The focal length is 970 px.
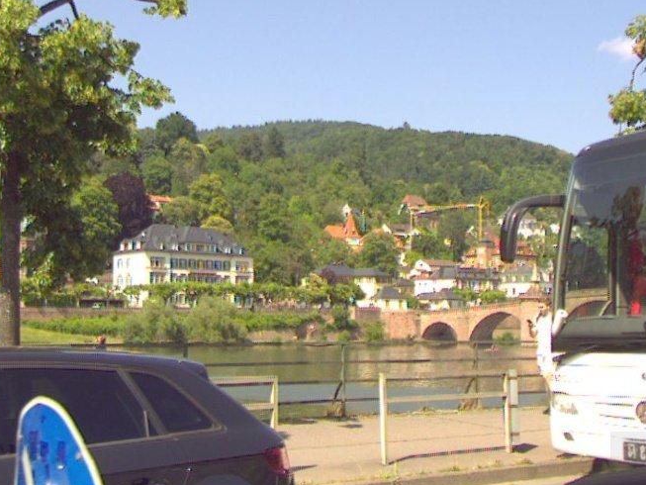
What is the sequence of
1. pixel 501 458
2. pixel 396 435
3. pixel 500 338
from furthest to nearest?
pixel 500 338, pixel 396 435, pixel 501 458

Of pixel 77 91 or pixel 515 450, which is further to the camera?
pixel 515 450

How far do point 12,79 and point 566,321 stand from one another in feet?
19.2

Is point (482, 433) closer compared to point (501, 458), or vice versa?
point (501, 458)

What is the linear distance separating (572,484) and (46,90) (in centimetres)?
678

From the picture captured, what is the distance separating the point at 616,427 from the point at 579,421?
431 millimetres

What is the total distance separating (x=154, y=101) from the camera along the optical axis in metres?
10.8

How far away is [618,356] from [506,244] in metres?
1.50

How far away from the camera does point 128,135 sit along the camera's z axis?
10.7 metres

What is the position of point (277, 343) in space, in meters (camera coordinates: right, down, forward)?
(-0.67, 1.37, 13.60)

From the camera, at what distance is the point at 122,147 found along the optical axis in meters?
10.5

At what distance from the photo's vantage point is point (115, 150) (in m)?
10.5

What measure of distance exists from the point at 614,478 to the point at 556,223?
2653 millimetres

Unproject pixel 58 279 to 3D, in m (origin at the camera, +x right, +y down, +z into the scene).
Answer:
(-3.28, 0.43, 11.76)

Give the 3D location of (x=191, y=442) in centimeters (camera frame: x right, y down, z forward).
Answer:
(-61, 89, 442)

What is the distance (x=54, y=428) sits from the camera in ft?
6.63

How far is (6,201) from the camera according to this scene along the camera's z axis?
32.9ft

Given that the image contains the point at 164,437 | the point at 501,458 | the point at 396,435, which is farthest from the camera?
the point at 396,435

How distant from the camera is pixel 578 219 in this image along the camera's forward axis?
1040 centimetres

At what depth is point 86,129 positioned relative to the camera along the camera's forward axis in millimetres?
11139

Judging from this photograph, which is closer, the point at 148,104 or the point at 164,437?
the point at 164,437

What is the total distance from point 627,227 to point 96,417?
9469 millimetres

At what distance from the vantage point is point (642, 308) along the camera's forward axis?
34.7 feet
